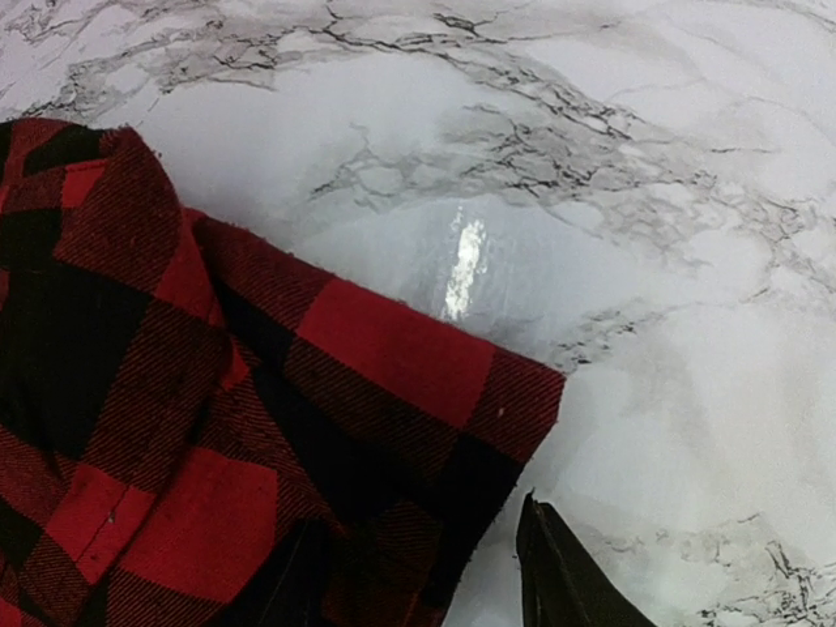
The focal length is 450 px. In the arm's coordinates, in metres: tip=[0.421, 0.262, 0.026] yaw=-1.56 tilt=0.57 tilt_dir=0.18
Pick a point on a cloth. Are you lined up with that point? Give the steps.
Cloth: at (210, 395)
Going straight down, the gripper lands at: (412, 538)
Error right in the picture ≈ -0.044 m
Error up in the picture ≈ 0.032 m
Picture right, in the arm's axes = (cos(yaw), sin(yaw)) = (cos(-1.56), sin(-1.56)) = (0.011, -1.000)
Picture up, in the arm's axes = (-sin(yaw), cos(yaw)) = (1.000, 0.011)
Move = error right * picture right + error up * picture up = -0.044 * (0.011, -1.000) + 0.032 * (1.000, 0.011) = (0.032, 0.044) m
Goal = tip + move = (0.421, 0.262) + (0.032, 0.044) = (0.453, 0.306) m
Distance to move = sqrt(0.032^2 + 0.044^2) = 0.054 m
Lined up (within 0.02 m)? 0.054 >= 0.02, so no
